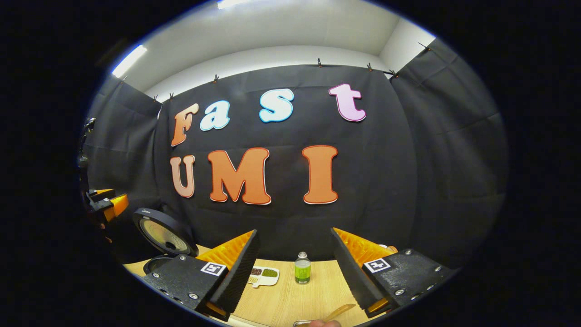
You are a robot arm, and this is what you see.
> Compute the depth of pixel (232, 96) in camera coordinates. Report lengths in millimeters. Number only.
759
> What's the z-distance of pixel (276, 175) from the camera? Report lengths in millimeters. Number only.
678
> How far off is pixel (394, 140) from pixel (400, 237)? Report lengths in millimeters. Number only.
625
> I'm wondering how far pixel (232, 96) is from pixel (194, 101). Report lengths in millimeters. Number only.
349
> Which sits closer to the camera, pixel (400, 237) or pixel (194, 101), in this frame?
pixel (400, 237)
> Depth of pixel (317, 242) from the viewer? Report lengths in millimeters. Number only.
625
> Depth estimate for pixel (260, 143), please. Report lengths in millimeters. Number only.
700
